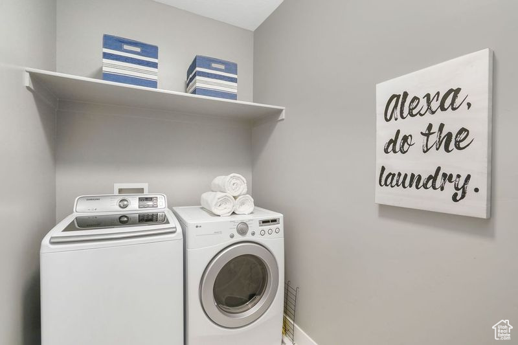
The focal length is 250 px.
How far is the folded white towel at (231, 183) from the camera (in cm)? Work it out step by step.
Opposite edges: (212, 180), (247, 190)
Physical size ≈ 25.5 cm
Size in pixels = √((247 − 212)² + (190 − 180)²) = 36 px
Depth = focal length × physical size ÷ size in pixels = 250 × 25.5 ÷ 36 = 177.1 cm
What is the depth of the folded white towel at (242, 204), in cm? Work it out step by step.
Opposite edges: (234, 206), (254, 206)
Physical size ≈ 14.1 cm
Size in pixels = 254 − 234 = 20 px
Depth = focal length × physical size ÷ size in pixels = 250 × 14.1 ÷ 20 = 176.2 cm
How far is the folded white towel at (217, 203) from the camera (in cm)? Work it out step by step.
Opposite edges: (200, 203), (235, 203)
Physical size ≈ 23.2 cm
Size in pixels = 235 − 200 = 35 px
Depth = focal length × physical size ÷ size in pixels = 250 × 23.2 ÷ 35 = 165.7 cm
